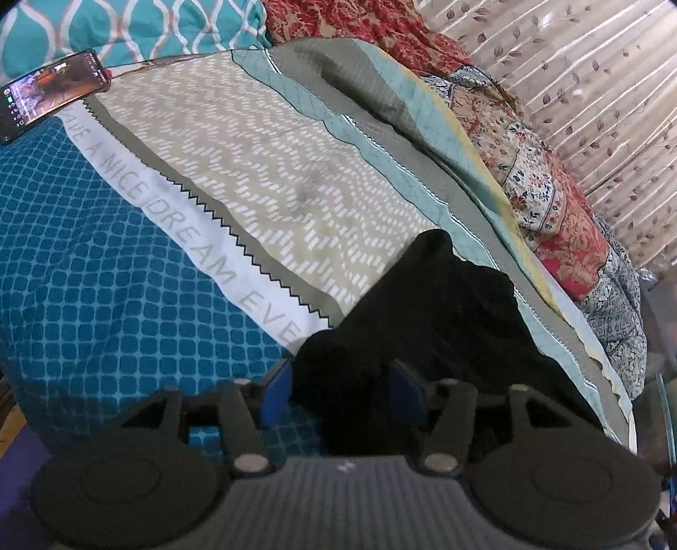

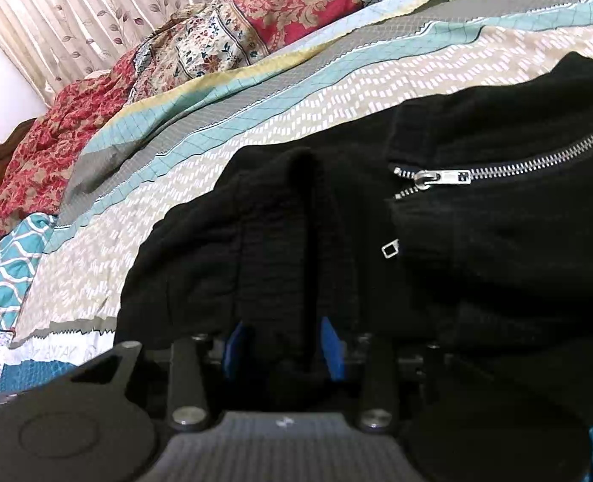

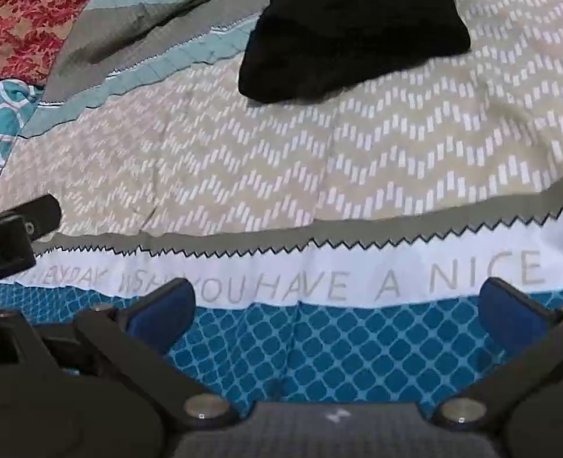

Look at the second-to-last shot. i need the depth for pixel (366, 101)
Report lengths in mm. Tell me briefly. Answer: Maybe 338 millimetres.
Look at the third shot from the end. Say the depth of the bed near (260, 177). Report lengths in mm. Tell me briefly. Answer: That's 309 millimetres.
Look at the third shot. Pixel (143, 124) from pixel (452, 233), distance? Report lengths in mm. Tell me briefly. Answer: Roughly 387 millimetres.
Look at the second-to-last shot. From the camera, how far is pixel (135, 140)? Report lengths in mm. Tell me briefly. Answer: Looks like 711 millimetres.
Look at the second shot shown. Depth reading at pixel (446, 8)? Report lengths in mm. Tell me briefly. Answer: It's roughly 427 millimetres from the lens.
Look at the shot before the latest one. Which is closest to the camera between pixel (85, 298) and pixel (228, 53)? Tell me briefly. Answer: pixel (85, 298)
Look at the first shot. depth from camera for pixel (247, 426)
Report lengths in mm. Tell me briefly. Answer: It's about 72 millimetres away.
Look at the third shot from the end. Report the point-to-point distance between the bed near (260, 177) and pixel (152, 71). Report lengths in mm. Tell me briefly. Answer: Around 256 millimetres, point to point.
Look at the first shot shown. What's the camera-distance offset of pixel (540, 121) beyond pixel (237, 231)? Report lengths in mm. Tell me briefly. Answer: Depth difference is 752 millimetres.
